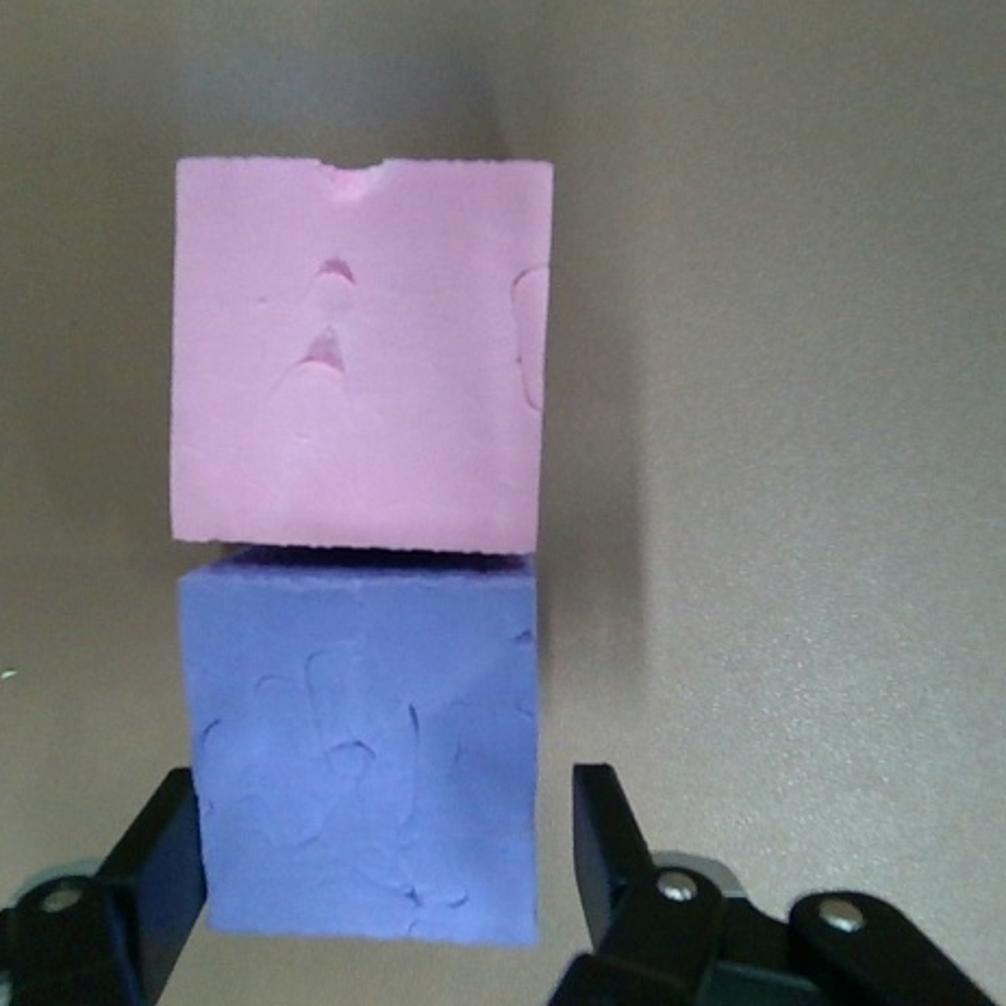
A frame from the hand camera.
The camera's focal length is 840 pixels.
How wide do my fingers need to spread to hold the purple cube at column 357, row 787? -> 58 millimeters
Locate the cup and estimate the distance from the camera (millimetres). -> no cup in view
What is the distance between the camera and the pink cube at column 361, row 353? -> 134 millimeters
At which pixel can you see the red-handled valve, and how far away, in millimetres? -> no red-handled valve in this image
